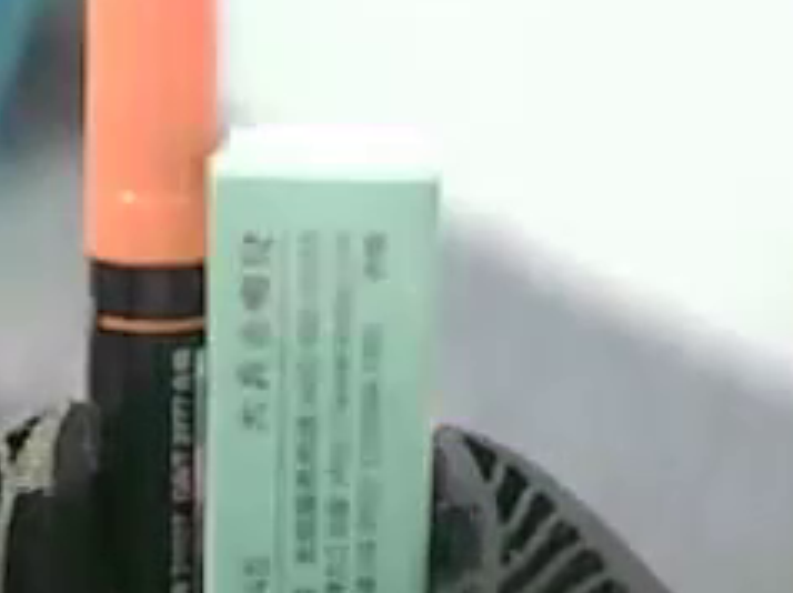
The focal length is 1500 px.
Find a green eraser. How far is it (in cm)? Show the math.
Pixel: (321, 261)
Edge pixels: (206, 550), (423, 554)
Size in pixels = sqrt((423 - 206)^2 + (554 - 550)^2) = 217 px
Physical size ≈ 1.7 cm
Depth = focal length * physical size / size in pixels = 1500 * 1.7 / 217 = 11.8 cm
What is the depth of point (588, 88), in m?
0.584
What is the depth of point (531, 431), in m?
0.499
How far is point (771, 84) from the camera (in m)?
0.536
